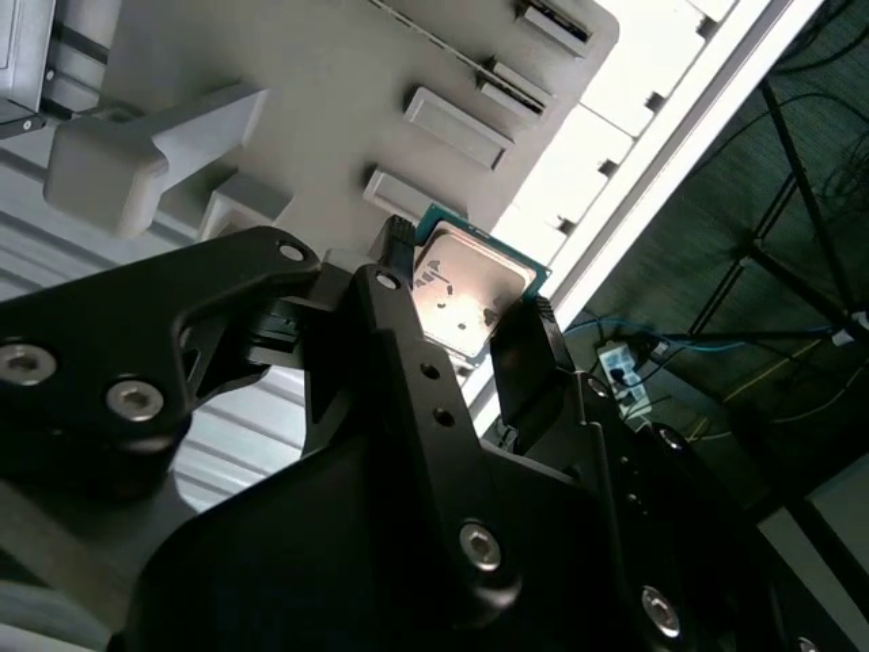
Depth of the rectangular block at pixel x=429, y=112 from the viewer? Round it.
Maybe 27 centimeters.
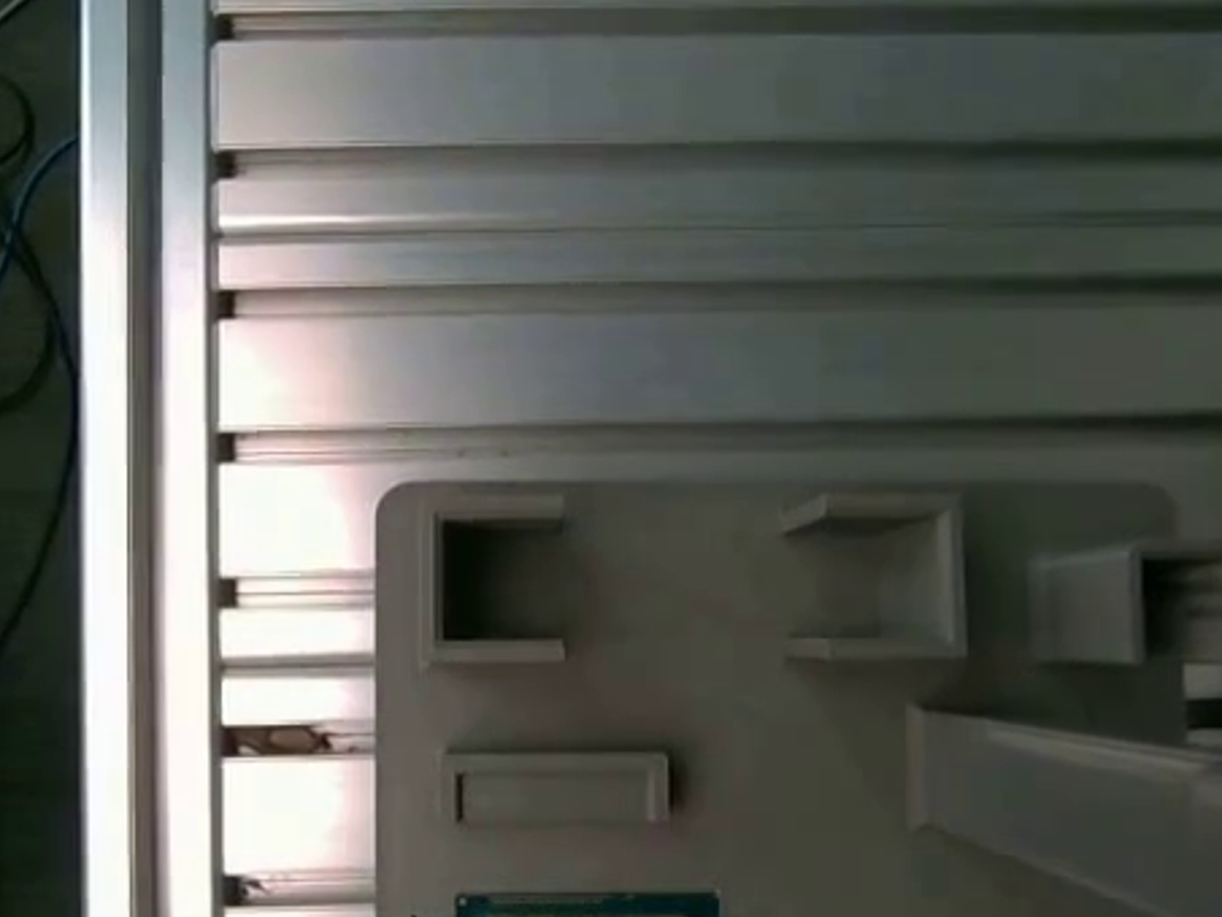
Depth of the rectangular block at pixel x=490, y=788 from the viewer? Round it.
Maybe 27 centimeters.
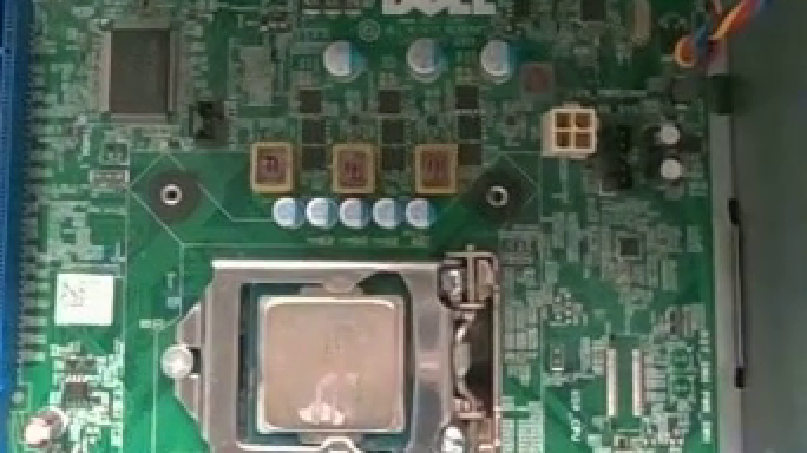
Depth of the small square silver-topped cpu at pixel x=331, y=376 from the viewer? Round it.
Maybe 20 centimeters.
